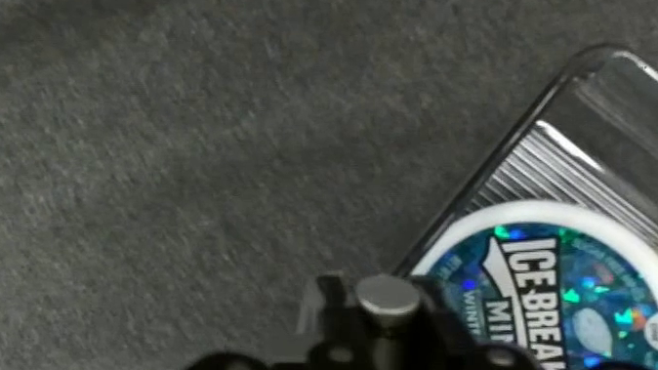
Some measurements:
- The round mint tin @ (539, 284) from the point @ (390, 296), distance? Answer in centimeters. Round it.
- 7 cm
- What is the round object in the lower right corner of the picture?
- It is a container of Ice Breakers mints.
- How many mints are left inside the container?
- I can't tell from the photo how many mints are left.
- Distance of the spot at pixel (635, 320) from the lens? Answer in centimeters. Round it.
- 20 cm
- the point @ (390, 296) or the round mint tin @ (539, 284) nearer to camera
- The point @ (390, 296)
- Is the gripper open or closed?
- Can't tell from this view
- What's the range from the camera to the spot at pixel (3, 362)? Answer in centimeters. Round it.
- 24 cm
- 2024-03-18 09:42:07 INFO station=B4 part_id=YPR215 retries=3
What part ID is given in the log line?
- YPR215
